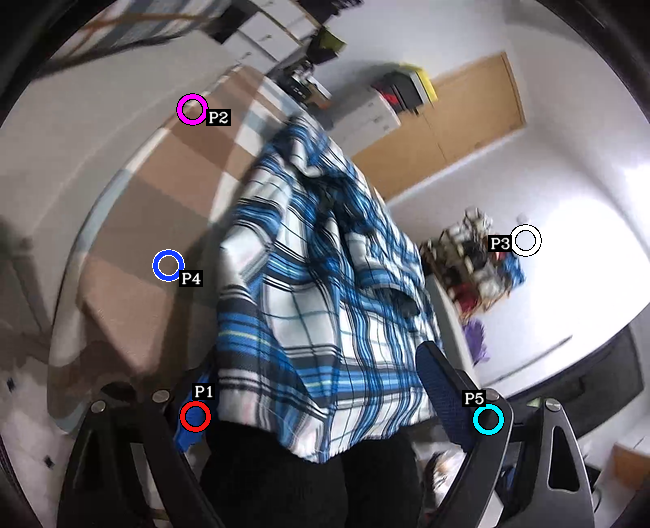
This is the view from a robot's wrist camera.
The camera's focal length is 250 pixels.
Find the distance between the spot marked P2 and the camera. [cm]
~15.0 cm.
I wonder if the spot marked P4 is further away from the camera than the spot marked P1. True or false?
True.
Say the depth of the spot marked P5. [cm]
~5.4 cm.
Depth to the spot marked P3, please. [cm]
~140.8 cm.
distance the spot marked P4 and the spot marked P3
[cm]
~207.0 cm.
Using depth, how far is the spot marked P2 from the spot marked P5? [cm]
~25.4 cm.
